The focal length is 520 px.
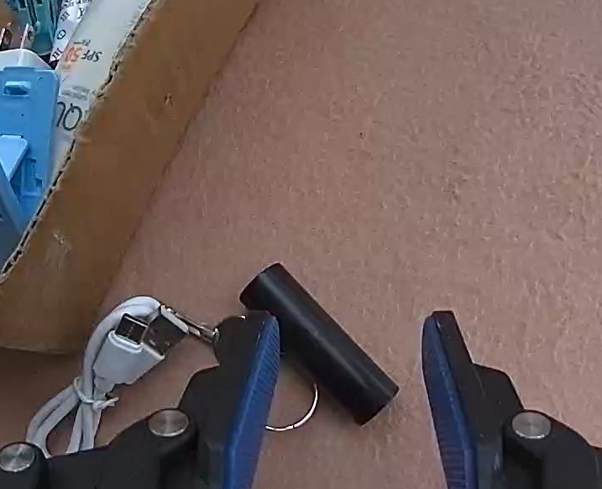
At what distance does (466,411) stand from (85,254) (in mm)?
106

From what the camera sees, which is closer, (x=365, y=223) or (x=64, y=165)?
(x=64, y=165)

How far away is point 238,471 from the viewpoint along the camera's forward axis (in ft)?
0.255

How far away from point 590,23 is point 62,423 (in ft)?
0.815

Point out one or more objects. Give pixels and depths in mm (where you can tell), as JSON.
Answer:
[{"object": "black cylinder", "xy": [321, 349], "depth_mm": 145}, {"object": "white USB cable", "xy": [120, 349]}, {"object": "key ring", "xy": [296, 417]}]

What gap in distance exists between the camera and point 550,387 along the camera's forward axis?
148mm

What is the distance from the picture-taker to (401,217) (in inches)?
6.44

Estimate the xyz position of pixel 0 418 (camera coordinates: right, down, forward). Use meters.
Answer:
(-0.113, 0.067, 0.164)

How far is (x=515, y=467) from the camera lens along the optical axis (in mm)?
72

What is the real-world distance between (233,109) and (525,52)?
110 millimetres

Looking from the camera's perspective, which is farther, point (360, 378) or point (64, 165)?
point (360, 378)

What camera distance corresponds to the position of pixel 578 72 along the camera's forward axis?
0.166 m

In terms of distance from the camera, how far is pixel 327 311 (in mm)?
160

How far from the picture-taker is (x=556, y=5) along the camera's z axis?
173 mm

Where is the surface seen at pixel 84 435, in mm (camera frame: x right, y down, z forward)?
(-72, 64, 153)

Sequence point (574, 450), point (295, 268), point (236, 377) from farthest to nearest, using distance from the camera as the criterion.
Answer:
point (295, 268)
point (236, 377)
point (574, 450)

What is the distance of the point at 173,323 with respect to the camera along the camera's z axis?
0.496 feet
